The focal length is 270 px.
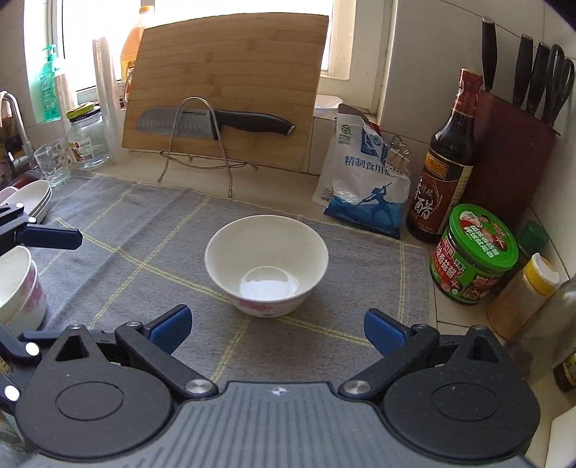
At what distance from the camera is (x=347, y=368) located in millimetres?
215

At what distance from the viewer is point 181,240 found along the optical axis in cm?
32.6

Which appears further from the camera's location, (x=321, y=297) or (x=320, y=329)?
(x=321, y=297)

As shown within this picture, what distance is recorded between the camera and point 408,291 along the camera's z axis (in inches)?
10.95

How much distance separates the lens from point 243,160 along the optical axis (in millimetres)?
382

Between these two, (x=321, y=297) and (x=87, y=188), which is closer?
(x=321, y=297)

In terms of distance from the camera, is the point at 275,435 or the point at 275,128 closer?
the point at 275,435

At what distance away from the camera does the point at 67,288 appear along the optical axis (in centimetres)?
25.4

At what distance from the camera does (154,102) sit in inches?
15.03

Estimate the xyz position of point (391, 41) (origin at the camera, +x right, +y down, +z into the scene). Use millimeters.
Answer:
(167, -308, 285)

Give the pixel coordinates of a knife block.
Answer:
(511, 144)

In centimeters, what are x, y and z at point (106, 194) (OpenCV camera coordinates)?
(-30.6, -9.4, 39.7)

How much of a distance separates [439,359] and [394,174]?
12.39 inches

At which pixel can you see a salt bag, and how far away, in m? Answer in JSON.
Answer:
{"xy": [364, 187], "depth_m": 0.337}

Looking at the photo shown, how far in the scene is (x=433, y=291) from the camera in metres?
0.282

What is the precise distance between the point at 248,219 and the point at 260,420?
24.0 cm

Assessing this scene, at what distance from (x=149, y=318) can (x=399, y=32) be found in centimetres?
48.7

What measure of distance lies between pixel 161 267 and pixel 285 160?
0.218m

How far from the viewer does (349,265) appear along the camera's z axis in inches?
11.98

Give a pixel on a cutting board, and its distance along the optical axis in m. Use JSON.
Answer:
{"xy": [223, 86], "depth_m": 0.348}
